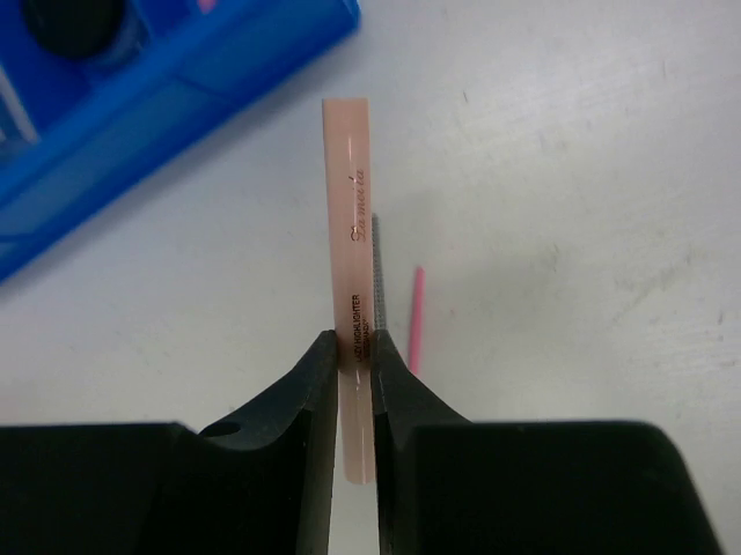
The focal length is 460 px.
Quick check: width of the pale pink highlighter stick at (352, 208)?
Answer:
The pale pink highlighter stick at (352, 208) is roughly 0.012 m across.
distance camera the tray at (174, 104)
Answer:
In camera coordinates, the tray at (174, 104) has a depth of 0.225 m.
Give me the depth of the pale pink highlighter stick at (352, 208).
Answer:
In camera coordinates, the pale pink highlighter stick at (352, 208) has a depth of 0.132 m.
